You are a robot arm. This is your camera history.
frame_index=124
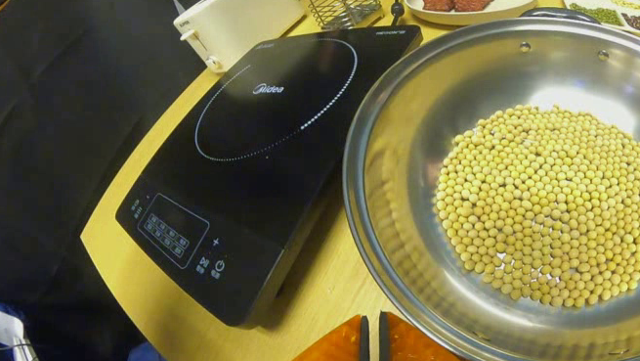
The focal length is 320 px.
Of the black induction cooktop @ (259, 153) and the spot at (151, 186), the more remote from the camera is the spot at (151, 186).
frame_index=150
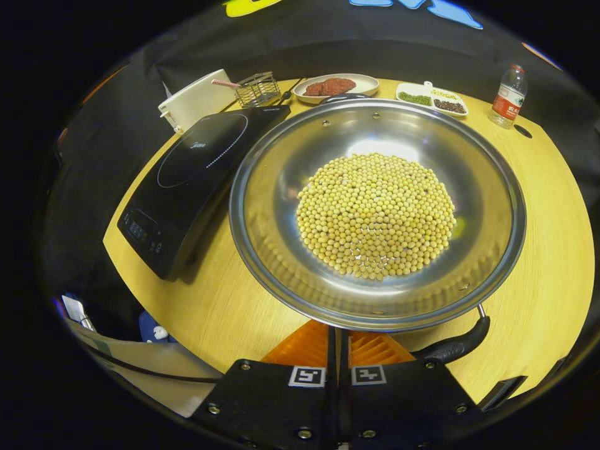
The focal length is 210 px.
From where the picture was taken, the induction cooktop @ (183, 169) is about 10.7 in away.
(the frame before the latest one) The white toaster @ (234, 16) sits 17.9 in from the camera.
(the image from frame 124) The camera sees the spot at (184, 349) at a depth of 8.4 in.
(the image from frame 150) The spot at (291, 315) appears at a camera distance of 7.0 in.
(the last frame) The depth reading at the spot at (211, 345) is 7.2 in.
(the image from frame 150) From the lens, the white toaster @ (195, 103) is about 15.9 in away.
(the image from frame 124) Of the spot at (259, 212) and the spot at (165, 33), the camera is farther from the spot at (165, 33).
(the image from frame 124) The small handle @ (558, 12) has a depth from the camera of 6.9 in.
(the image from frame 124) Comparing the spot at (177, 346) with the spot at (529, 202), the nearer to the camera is the spot at (529, 202).
